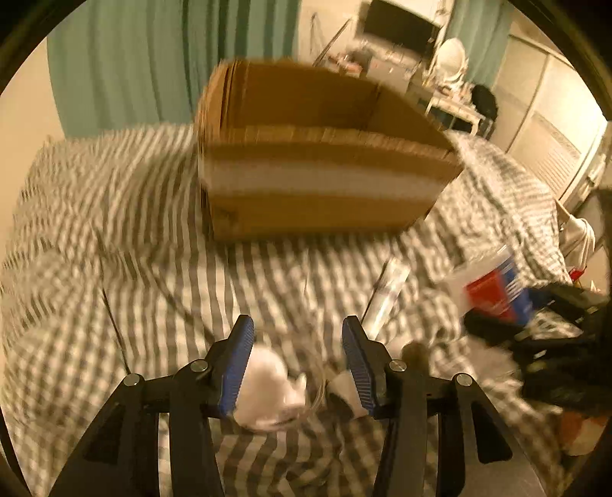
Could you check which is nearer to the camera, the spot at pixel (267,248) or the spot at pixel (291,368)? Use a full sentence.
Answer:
Of the two, the spot at pixel (267,248) and the spot at pixel (291,368), the one nearest the camera is the spot at pixel (291,368).
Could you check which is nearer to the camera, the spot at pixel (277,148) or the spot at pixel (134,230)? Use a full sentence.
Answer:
Of the two, the spot at pixel (277,148) and the spot at pixel (134,230), the one nearest the camera is the spot at pixel (277,148).
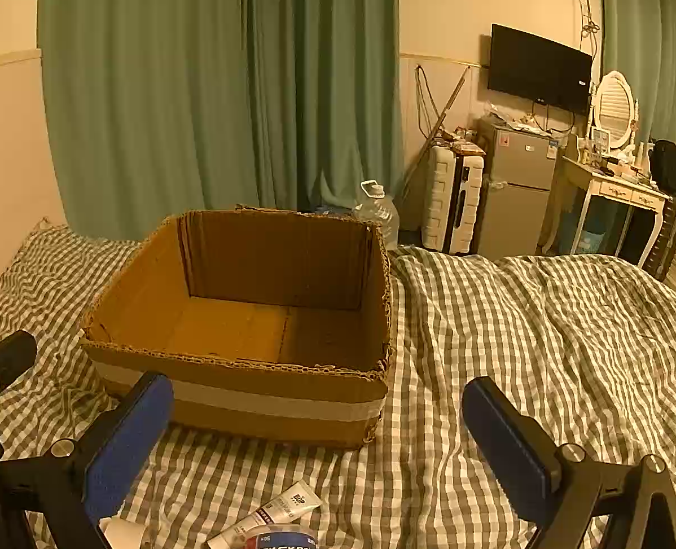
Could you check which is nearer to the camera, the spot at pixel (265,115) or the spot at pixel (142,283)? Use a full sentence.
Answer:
Of the two, the spot at pixel (265,115) and the spot at pixel (142,283), the one nearest the camera is the spot at pixel (142,283).
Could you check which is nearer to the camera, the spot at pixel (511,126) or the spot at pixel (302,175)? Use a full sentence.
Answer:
Of the two, the spot at pixel (511,126) and the spot at pixel (302,175), the one nearest the camera is the spot at pixel (511,126).
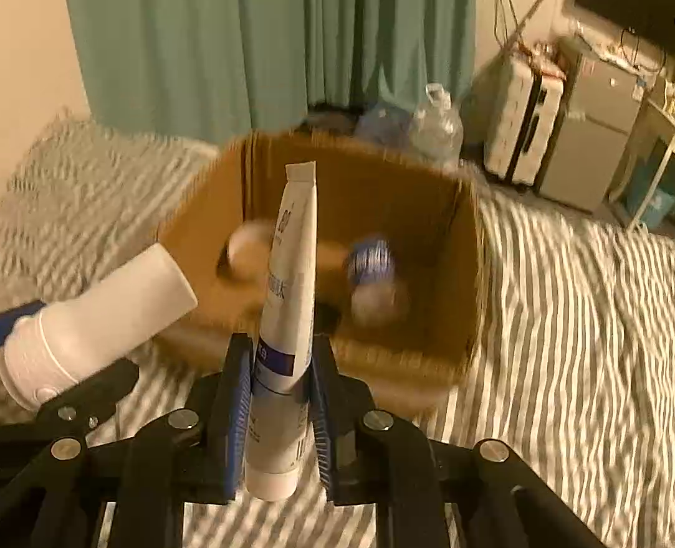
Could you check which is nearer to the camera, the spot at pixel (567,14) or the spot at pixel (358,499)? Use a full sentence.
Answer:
Of the two, the spot at pixel (567,14) and the spot at pixel (358,499), the one nearest the camera is the spot at pixel (358,499).
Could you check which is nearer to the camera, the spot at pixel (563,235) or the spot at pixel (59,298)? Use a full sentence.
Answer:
Of the two, the spot at pixel (563,235) and the spot at pixel (59,298), the one nearest the camera is the spot at pixel (59,298).
